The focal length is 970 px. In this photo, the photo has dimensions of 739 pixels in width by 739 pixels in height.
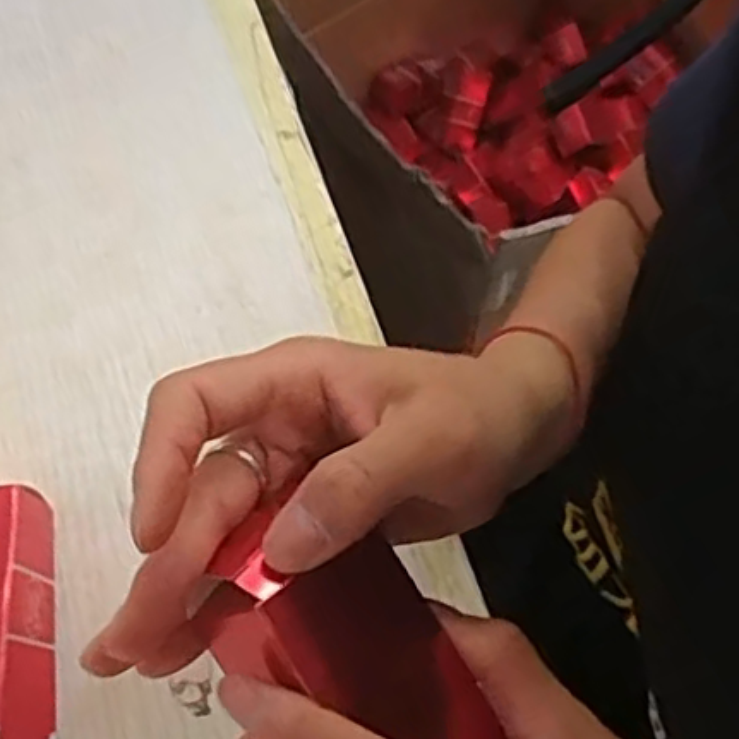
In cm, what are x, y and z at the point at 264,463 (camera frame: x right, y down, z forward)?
(-2.9, 2.6, 26.8)

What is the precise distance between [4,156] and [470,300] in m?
0.494

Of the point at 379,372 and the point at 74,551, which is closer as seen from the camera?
the point at 379,372

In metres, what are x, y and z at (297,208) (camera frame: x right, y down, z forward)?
(-0.037, -0.080, 0.490)

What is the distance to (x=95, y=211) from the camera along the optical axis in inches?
19.11

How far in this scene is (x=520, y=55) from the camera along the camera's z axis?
130.2 centimetres

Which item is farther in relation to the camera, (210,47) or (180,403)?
(210,47)

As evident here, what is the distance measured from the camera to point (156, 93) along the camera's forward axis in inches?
20.74

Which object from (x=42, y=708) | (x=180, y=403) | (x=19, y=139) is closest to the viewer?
(x=180, y=403)

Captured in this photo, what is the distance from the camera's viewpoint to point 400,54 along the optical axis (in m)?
1.210

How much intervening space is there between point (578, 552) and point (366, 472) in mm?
204

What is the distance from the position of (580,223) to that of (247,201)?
0.545 ft

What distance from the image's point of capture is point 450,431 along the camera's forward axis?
9.83 inches

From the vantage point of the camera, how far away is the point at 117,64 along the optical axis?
1.765ft

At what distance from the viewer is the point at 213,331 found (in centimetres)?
45.0

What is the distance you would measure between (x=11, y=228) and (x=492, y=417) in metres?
0.311

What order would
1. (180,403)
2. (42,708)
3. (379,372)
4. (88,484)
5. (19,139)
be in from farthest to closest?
1. (19,139)
2. (88,484)
3. (42,708)
4. (379,372)
5. (180,403)

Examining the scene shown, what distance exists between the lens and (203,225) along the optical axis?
0.483m

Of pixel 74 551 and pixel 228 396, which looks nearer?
pixel 228 396

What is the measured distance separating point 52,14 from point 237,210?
175 mm

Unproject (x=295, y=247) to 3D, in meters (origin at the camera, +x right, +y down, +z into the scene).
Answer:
(-0.037, -0.059, 0.479)

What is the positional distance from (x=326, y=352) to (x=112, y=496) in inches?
7.15

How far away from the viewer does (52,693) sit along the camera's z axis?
36.2 cm
